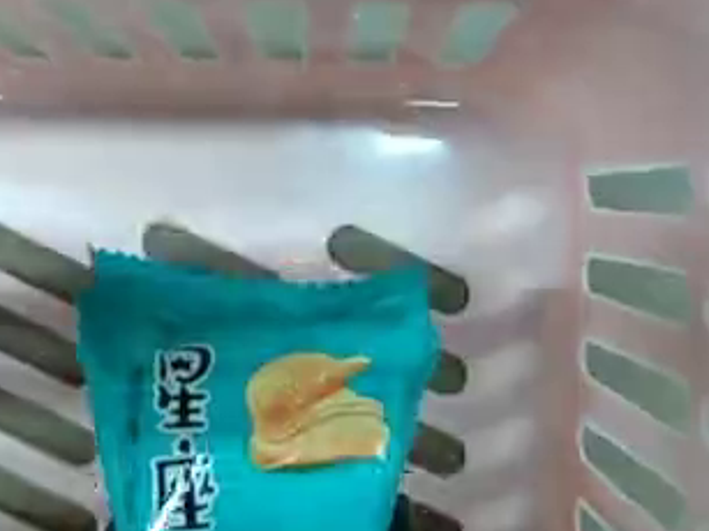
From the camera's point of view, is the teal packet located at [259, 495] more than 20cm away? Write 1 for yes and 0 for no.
0

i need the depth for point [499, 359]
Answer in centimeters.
20.1cm.

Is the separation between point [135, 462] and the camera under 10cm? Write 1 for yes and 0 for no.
0

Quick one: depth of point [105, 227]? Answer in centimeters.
19.7cm.

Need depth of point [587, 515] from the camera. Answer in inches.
7.1in.

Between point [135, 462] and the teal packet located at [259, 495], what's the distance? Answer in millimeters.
18mm.

